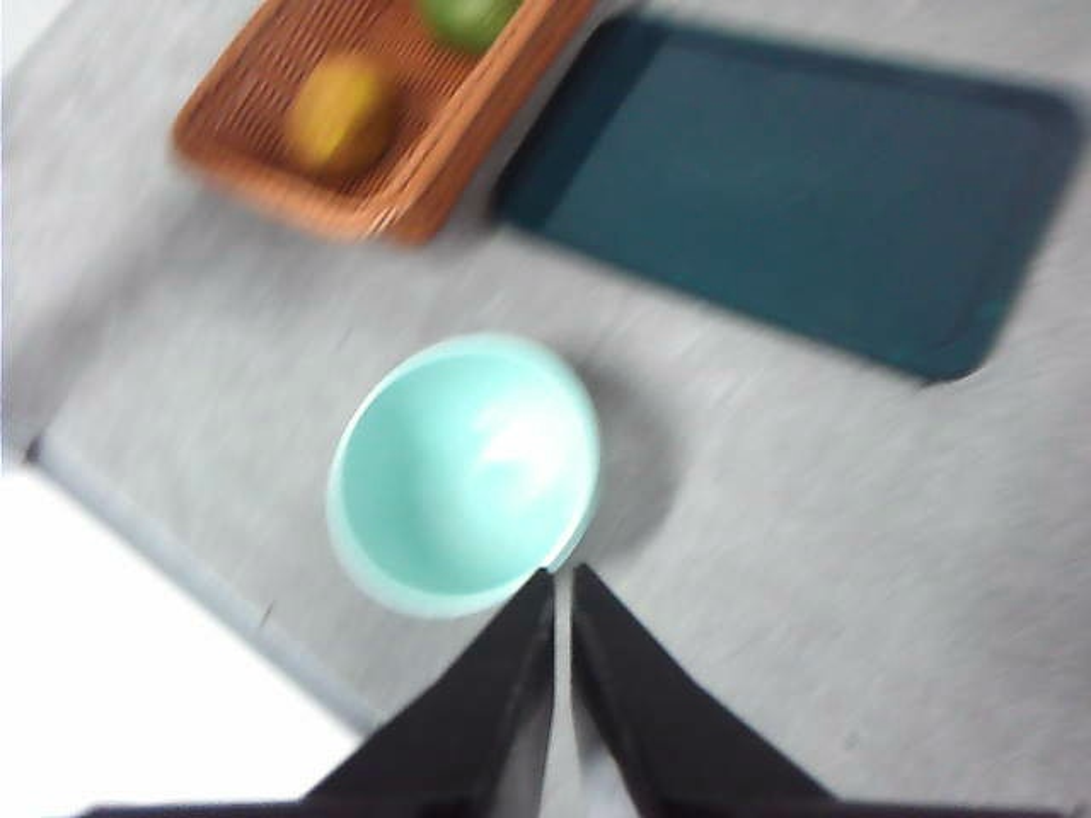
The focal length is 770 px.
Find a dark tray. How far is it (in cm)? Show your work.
Pixel: (802, 195)
Edge pixels: (564, 82), (1033, 253)
Span in pixels = √((1033 − 564)² + (253 − 82)²) = 499 px
Real span ≈ 27.1 cm
Depth = focal length × real span / span in pixels = 770 × 27.1 / 499 = 41.8 cm
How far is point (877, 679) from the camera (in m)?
0.297
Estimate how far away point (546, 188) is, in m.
0.438
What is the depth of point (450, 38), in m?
0.470
